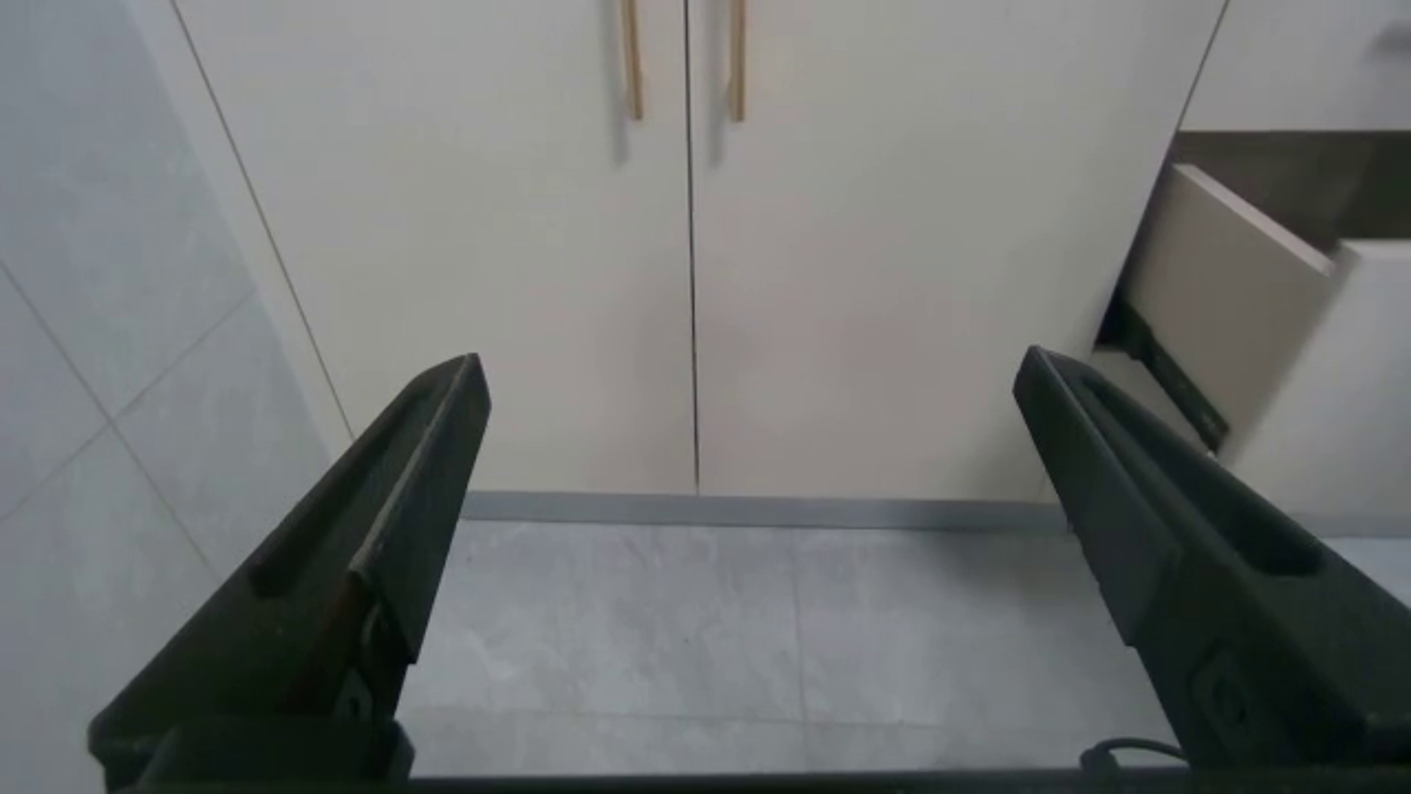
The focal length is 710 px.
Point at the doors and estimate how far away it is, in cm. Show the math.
Location: (885, 221)
Opposite edges: (695, 250), (1127, 250)
Apparent size = 1127 − 695 = 432 px
Physical size ≈ 40.0 cm
Depth = focal length × physical size ÷ apparent size = 710 × 40.0 ÷ 432 = 65.7 cm
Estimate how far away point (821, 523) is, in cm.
98.0
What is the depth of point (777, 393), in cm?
77.6
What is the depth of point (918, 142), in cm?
59.1
